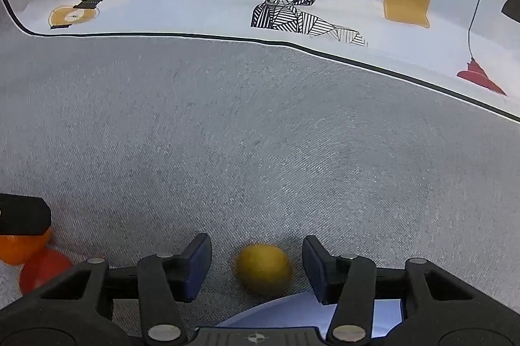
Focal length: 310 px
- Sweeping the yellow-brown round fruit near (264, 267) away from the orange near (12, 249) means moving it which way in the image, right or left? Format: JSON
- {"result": "right"}
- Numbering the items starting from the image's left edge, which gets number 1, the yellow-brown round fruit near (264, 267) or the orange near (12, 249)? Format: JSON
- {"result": "the orange"}
